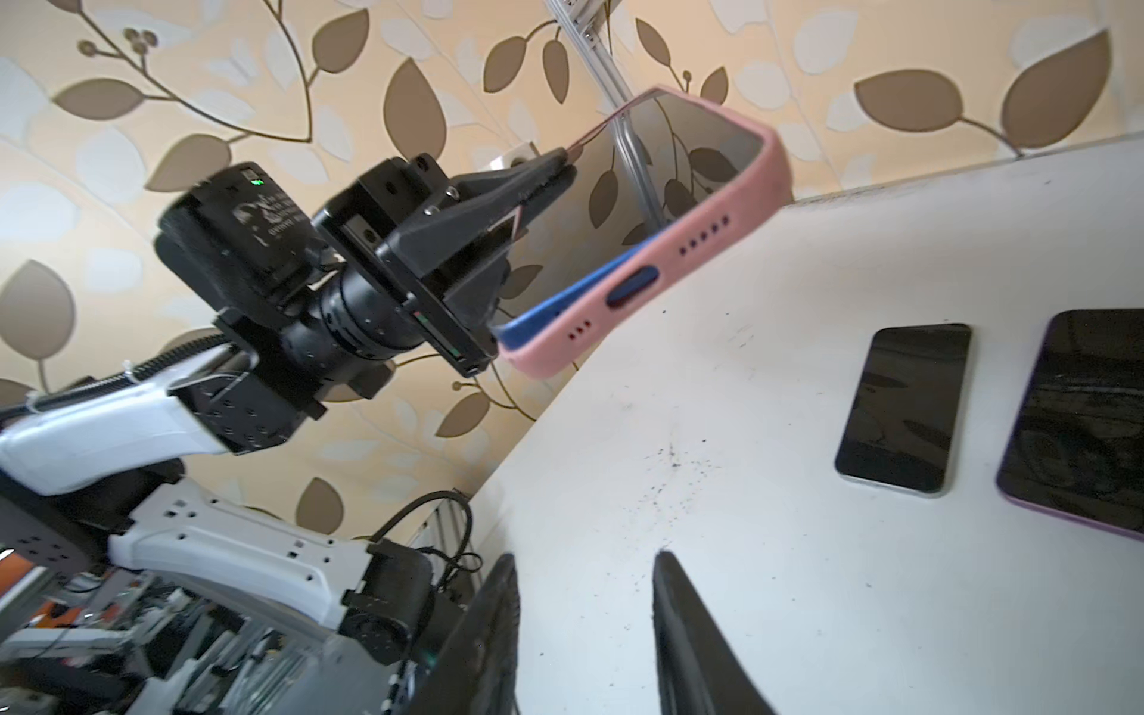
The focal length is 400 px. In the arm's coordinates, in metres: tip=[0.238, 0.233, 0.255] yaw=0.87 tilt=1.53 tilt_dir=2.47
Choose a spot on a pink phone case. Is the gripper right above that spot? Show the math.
Pink phone case: pixel (736, 210)
Going straight down, the gripper lands: below the picture
Error right in the picture ≈ 0.068 m
Error up in the picture ≈ 0.018 m
Picture right, in the arm's axes = (cos(yaw), sin(yaw)) = (cos(0.87), sin(0.87)) = (0.645, 0.764)
Picture up, in the arm's axes = (-sin(yaw), cos(yaw)) = (-0.764, 0.645)
Move = error right × picture right + error up × picture up = 0.068 × (0.645, 0.764) + 0.018 × (-0.764, 0.645) = (0.030, 0.064) m
Target = tip + move = (0.238, 0.233) + (0.030, 0.064) = (0.268, 0.297) m
Length of the move = √(0.030² + 0.064²) = 0.071 m
Lined up (within 0.02 m)? 0.071 ≥ 0.02, so no
